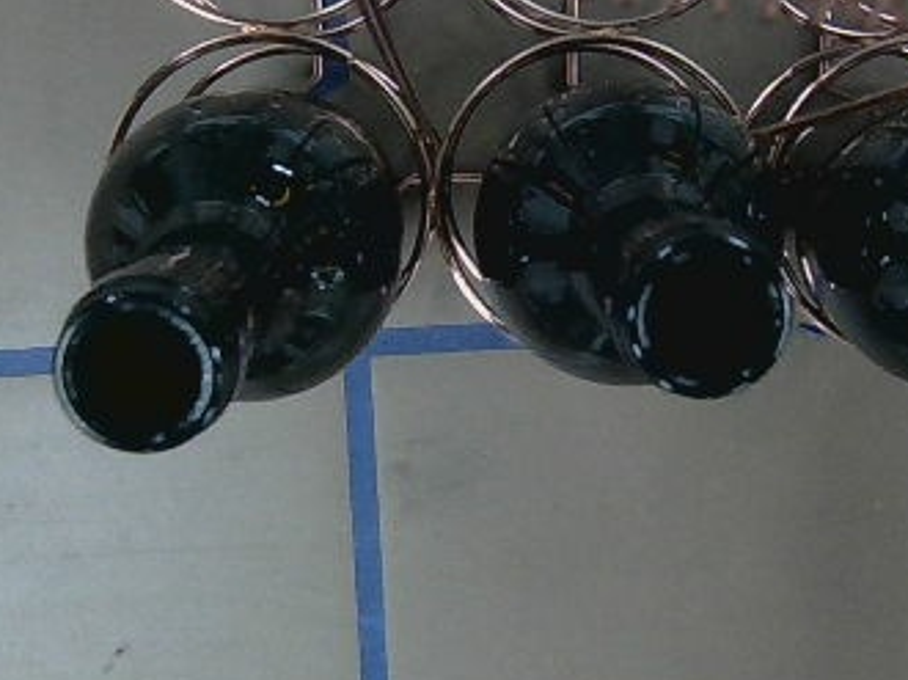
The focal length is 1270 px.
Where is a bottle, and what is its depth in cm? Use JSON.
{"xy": [243, 218], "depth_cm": 25.2}
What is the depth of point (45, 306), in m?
0.448
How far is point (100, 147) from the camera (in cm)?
44.1
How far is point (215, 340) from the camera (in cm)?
19.5
